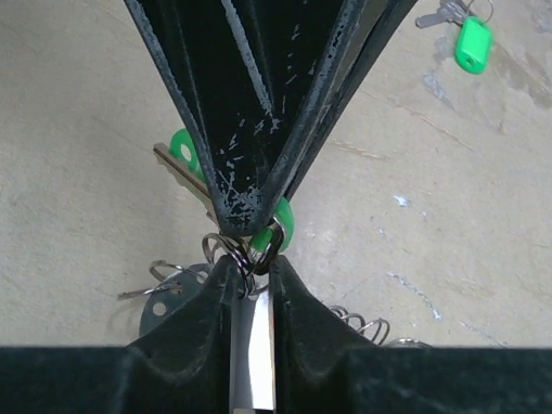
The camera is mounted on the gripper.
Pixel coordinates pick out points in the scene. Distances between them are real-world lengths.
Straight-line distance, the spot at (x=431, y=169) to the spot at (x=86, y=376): 0.235 metres.
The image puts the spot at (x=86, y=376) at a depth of 0.032 metres.
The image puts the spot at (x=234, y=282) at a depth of 0.121 metres.
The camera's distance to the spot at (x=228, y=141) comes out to 0.119 metres.
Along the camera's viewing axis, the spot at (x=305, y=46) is 0.103 metres out.
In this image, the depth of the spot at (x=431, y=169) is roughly 0.246 metres.
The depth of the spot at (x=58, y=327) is 0.155 metres.
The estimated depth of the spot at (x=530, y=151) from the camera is 0.279 metres.
